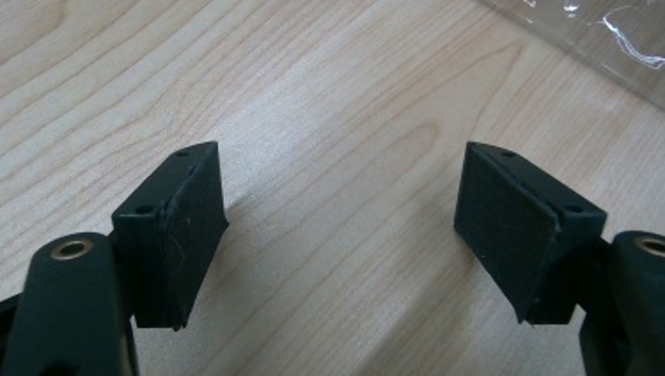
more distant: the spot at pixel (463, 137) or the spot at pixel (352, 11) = The spot at pixel (352, 11).
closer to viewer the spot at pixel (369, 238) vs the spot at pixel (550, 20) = The spot at pixel (369, 238).
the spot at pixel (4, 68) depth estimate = 4.8 inches.
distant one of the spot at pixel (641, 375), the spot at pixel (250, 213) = The spot at pixel (250, 213).
